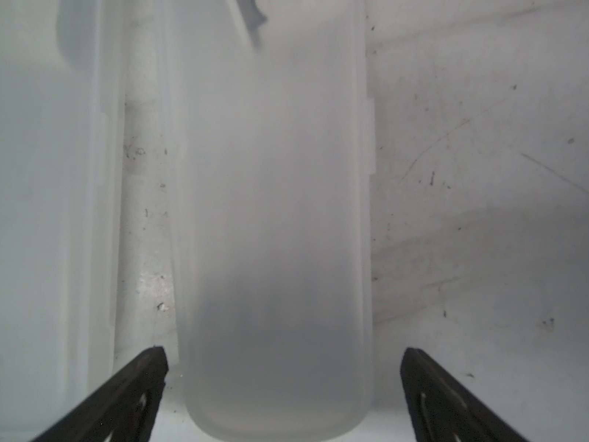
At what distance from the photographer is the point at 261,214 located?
4.19 inches

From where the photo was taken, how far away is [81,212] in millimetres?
104

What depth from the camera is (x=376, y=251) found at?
0.109 meters

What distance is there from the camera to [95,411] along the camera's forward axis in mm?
61

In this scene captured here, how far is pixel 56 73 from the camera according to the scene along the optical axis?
10.0 centimetres

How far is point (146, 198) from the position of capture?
105 millimetres

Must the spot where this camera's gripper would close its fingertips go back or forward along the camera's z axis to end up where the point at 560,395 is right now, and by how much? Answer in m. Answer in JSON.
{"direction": "forward", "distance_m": 0.019}

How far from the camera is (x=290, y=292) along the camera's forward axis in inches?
4.30

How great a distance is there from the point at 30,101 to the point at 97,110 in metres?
0.029

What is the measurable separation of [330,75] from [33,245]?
14.5 centimetres

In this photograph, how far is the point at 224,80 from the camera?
0.103 metres

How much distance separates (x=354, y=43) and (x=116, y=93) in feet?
0.334

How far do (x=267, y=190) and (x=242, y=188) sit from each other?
0.011 meters

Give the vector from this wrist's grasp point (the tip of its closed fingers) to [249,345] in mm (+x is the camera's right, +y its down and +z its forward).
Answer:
(-18, 1, 15)

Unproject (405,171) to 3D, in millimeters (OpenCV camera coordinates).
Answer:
(47, -20, 107)

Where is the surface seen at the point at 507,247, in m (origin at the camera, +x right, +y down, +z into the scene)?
(0.092, 0.011, 0.110)

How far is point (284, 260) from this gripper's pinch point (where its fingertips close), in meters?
0.037

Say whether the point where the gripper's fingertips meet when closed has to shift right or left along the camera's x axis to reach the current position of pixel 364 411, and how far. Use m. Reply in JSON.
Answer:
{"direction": "right", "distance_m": 0.034}

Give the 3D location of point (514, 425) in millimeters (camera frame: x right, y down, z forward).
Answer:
(98, 86, 114)

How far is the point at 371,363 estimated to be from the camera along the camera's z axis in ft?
0.365

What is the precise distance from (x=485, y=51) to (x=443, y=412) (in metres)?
0.128

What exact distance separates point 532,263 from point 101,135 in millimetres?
192
